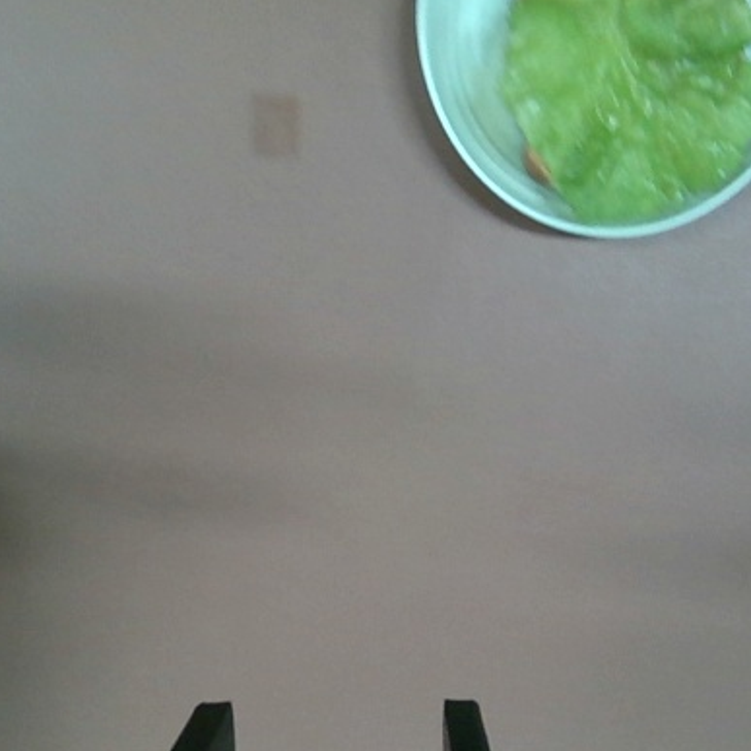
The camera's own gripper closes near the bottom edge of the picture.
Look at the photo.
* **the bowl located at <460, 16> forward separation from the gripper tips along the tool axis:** 22.1cm
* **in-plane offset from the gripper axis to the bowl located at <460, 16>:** 4.6cm right, 25.7cm up
